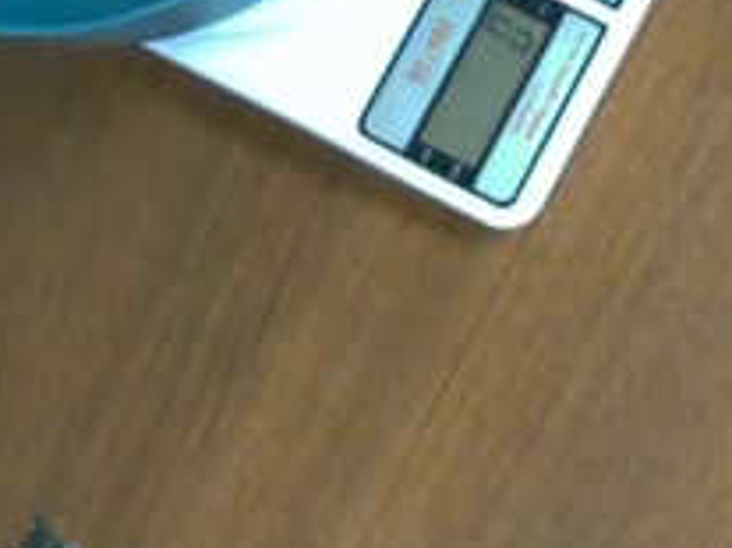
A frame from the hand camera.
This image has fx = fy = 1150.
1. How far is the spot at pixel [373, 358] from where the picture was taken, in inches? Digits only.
15.2
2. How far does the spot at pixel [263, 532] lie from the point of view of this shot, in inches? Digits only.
15.3
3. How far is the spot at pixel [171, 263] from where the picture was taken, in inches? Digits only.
16.0
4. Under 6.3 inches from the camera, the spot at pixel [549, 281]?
No.
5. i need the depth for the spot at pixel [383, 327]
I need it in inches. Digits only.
15.2
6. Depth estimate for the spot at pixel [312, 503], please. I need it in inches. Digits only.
15.2
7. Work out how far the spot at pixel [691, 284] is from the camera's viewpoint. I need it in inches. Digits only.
14.2
